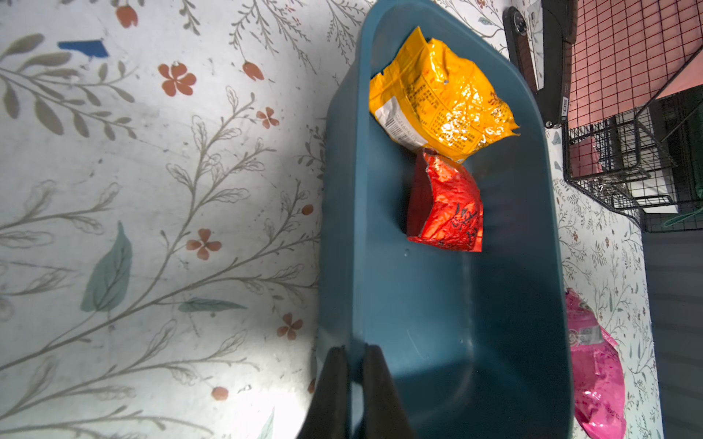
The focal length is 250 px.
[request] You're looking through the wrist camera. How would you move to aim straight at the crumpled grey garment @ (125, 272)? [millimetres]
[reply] No crumpled grey garment in this image.
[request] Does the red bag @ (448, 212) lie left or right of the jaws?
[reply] Right.
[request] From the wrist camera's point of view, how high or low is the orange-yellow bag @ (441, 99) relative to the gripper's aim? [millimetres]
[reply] Up: 81 mm.
